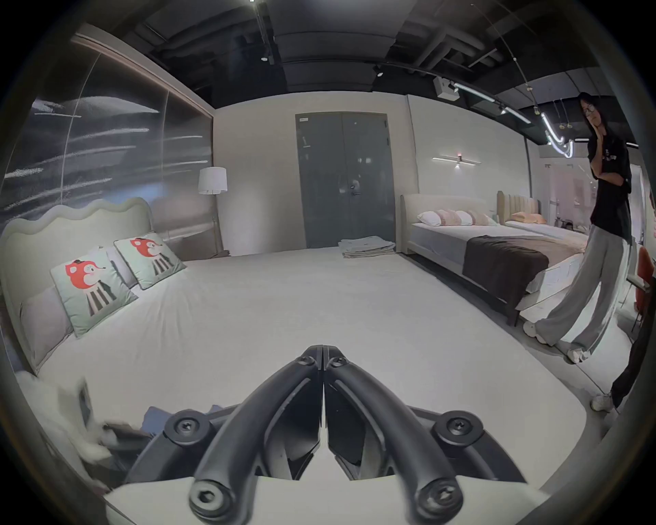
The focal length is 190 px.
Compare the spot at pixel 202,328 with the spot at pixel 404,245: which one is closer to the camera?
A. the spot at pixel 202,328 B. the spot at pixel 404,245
A
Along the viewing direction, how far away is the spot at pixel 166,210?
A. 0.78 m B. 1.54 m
B
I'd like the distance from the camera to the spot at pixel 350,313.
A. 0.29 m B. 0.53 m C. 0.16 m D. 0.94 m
B
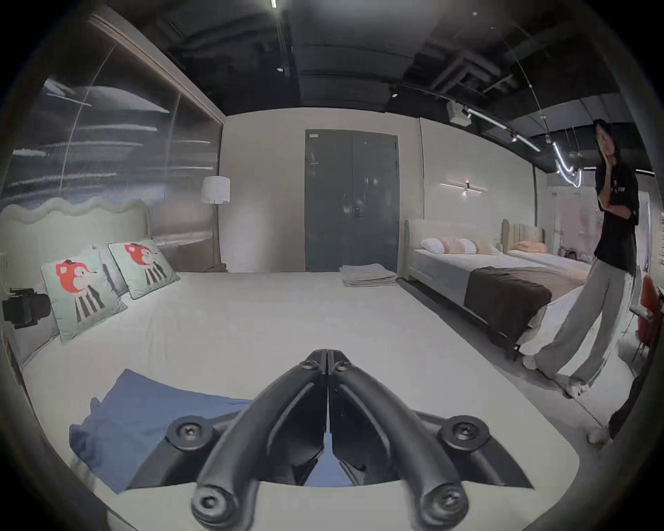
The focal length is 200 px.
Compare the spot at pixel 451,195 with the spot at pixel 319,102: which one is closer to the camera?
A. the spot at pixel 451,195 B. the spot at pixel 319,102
B
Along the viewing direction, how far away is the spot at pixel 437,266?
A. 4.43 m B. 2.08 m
B
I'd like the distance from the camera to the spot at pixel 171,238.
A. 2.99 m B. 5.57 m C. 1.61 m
C
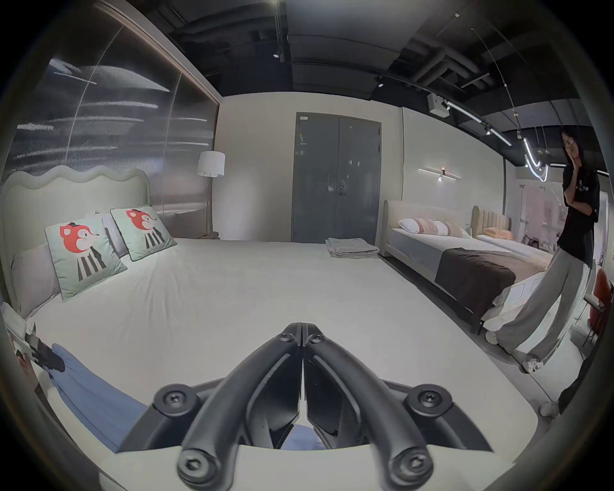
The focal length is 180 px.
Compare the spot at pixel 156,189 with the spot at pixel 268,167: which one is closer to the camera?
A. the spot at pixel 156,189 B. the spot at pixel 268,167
A
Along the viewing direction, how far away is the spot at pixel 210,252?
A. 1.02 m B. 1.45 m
A
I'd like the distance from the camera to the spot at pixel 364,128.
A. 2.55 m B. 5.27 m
A
